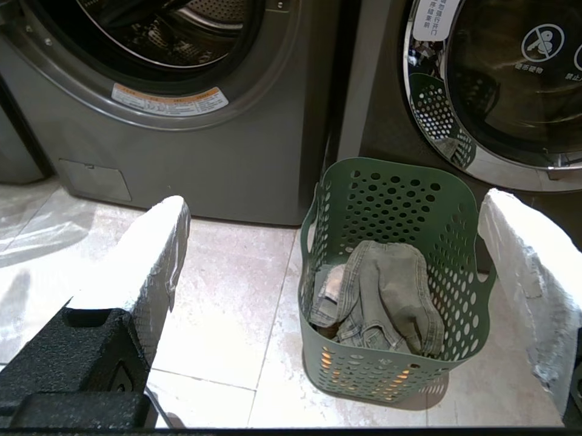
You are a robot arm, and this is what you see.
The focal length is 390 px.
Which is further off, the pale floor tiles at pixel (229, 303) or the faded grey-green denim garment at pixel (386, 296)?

My answer is the pale floor tiles.

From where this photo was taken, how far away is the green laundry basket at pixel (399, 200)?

Looks like 823 mm.

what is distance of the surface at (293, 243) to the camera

Estimated at 1016 mm.

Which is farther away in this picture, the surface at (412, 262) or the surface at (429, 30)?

The surface at (412, 262), it's more distant.

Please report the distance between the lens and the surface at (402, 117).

Roughly 703 mm.

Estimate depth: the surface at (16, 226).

About 1035 mm.

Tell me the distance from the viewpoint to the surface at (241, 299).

Somewhere near 911 mm.

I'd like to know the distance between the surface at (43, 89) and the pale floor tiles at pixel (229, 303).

roughly 590 mm

